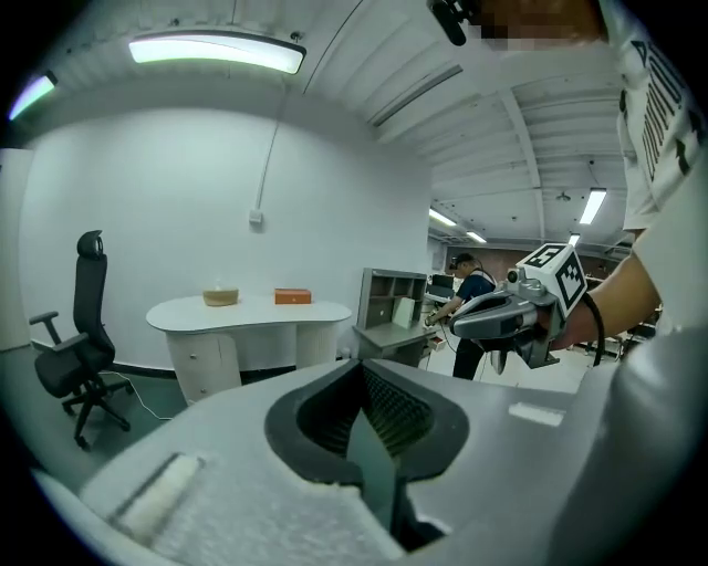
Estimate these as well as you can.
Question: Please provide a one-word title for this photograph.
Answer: Workspace

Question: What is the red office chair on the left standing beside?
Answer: The office chair on the left is black rather than red, and it stands beside a white table with drawers.

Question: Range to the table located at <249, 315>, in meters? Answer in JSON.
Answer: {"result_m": 0.80}

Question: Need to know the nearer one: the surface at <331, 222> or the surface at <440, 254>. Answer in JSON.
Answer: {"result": "surface at <331, 222>"}

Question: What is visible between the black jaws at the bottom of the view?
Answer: A thin, flat, greyish-green piece

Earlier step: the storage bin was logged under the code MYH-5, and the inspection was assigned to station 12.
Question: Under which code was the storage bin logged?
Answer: The storage bin was logged under the code MYH-5.

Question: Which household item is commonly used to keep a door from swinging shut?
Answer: A doorstop

